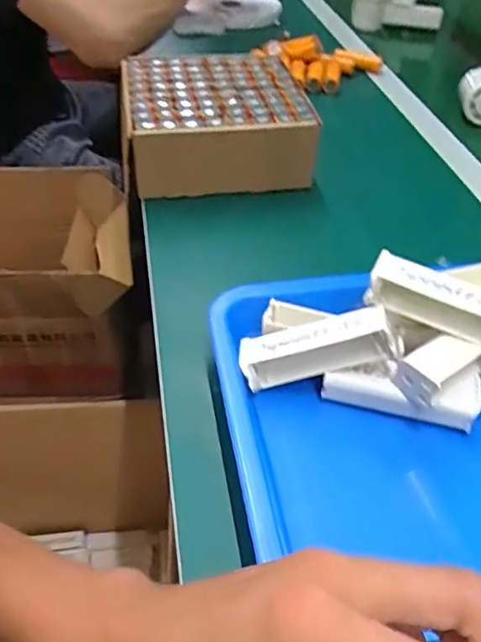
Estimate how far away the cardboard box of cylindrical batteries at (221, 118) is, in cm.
63.6
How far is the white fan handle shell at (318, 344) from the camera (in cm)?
39.2
